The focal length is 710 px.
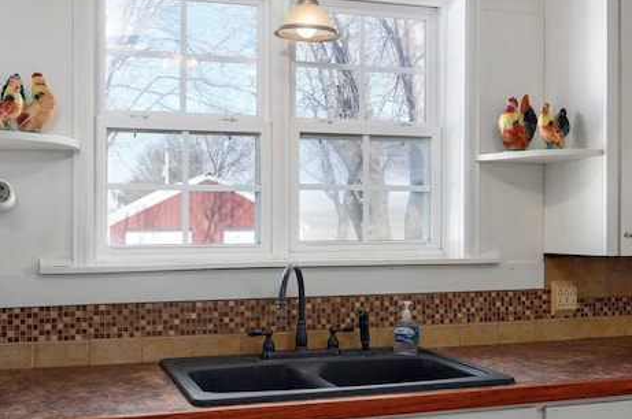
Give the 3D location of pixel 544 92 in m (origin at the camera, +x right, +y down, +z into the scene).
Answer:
(0.85, -0.43, 2.69)

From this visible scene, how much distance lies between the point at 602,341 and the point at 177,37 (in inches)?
74.5

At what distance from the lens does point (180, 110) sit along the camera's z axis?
2.37 metres

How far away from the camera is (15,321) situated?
2088 mm

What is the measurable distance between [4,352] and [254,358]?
76 cm

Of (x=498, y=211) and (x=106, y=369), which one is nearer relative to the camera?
(x=106, y=369)

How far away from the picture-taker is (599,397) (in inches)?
78.2

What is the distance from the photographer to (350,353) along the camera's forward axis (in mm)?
2324

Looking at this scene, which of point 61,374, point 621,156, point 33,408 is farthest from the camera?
point 621,156

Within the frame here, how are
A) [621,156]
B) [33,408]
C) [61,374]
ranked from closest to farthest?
[33,408], [61,374], [621,156]

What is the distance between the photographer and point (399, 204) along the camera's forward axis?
265cm

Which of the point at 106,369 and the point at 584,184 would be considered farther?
the point at 584,184

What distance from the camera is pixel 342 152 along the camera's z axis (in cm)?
256

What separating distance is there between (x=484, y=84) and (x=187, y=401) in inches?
62.7

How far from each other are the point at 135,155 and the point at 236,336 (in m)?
0.69

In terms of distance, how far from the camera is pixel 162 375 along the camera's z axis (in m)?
2.00

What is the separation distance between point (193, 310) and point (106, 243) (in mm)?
364

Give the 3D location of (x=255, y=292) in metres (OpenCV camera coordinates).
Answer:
(-0.20, 0.27, 2.33)

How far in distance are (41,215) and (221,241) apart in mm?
595

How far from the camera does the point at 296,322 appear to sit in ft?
7.78

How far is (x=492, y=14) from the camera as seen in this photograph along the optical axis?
2634 mm

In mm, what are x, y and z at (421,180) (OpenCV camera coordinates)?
(395, -110, 2686)

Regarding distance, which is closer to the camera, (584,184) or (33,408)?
(33,408)
